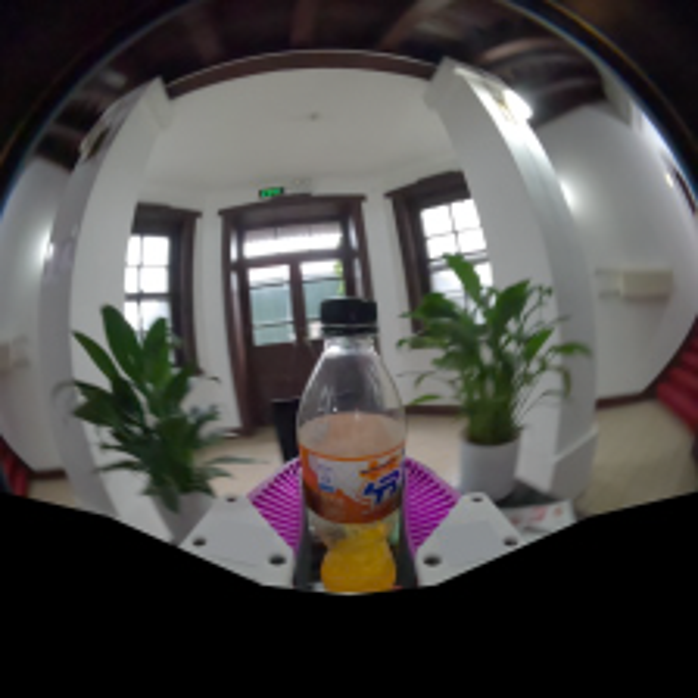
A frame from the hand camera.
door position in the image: (x=291, y=288)
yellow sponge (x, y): yellow sponge not visible
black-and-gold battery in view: false
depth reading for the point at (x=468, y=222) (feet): 10
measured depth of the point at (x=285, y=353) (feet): 12
